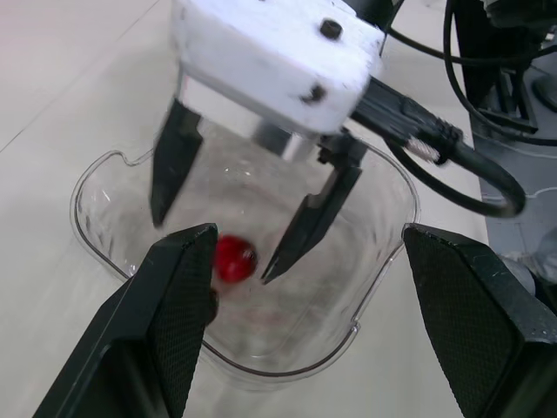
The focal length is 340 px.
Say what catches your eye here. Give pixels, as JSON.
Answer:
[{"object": "clear plastic bowl", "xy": [348, 296]}]

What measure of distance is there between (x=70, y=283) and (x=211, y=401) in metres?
0.115

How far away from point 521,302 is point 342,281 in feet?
0.600

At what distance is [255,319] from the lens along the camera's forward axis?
0.715ft

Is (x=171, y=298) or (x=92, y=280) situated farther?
(x=92, y=280)

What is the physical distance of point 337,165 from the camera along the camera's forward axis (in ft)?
0.488

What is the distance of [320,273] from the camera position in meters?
0.242

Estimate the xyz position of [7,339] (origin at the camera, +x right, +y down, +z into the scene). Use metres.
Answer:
(-0.157, 0.072, 0.194)

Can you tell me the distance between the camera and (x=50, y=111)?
302 mm

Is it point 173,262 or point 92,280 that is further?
point 92,280

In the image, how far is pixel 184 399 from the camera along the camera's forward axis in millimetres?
74

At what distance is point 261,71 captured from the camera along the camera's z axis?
0.267 feet

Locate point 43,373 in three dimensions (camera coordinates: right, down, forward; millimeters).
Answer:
(-131, 88, 187)

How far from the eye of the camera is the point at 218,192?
0.270m

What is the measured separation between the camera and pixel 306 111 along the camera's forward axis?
0.084 meters

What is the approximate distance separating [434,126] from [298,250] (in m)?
0.088

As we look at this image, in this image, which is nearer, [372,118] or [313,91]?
[313,91]

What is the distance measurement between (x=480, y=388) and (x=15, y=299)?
24.4cm
